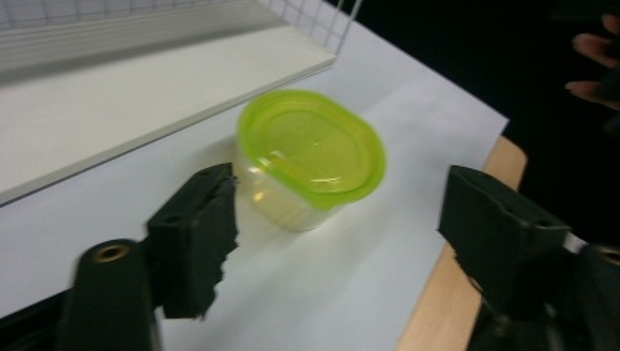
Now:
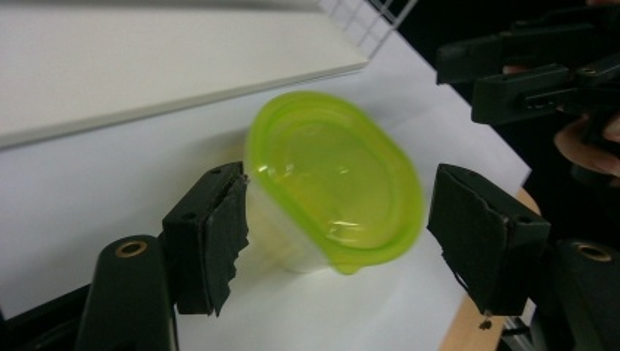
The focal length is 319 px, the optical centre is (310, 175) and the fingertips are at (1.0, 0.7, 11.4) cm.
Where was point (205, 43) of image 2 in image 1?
[191, 72]
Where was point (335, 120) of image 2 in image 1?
[303, 107]
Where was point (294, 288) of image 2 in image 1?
[298, 243]
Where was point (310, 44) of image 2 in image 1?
[281, 54]
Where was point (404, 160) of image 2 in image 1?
[365, 126]
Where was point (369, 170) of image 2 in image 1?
[338, 139]
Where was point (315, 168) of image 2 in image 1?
[294, 147]
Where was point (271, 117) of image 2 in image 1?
[250, 117]
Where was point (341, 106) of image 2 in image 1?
[307, 95]
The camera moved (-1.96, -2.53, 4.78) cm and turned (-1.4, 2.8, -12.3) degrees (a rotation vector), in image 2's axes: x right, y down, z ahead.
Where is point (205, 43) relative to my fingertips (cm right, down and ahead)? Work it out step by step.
In image 1: (191, 72)
Lens distortion: small
With the camera's turn undone = (191, 72) rotated by (1.4, -2.8, 12.3) degrees = (198, 36)
Shift in x = 198 - 205 = -7 px, too small to triangulate
Depth by eye ≈ 24.5 cm
Right of the camera ≈ -8.1 cm
Down from the camera ≈ -10.3 cm
Offset = (right, down, depth) - fingertips = (-8.1, -10.3, 24.5) - (1.0, 0.7, 11.4) = (-9.1, -11.0, 13.1) cm
Would closing now pinch that exact spot? no
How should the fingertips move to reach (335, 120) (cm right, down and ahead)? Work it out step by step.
In image 1: (303, 107)
Lens distortion: small
With the camera's turn undone = (303, 107) rotated by (1.4, -2.8, 12.3) degrees = (303, 97)
Shift in x = 303 - 335 = -32 px
Pixels from centre = 303 - 310 = -7 px
Depth = (focal length × move right - pixels from centre × move ahead) / shift = (319 × (-1.96) - (-7) × 4.78) / (-32) = (-625.24 - (-33.46)) / (-32) = -591.78 / (-32) = 18.5 cm
Right of the camera = (x - centre x) × depth / focal length = (335 - 310) × 18.5 / 319 = 1.4 cm
Down from the camera = (y - centre y) × depth / focal length = (120 - 175) × 18.5 / 319 = -3.2 cm
Offset = (right, down, depth) - fingertips = (1.4, -3.2, 18.5) - (1.0, 0.7, 11.4) = (0.4, -3.9, 7.1) cm
Would closing now pinch that exact spot? no
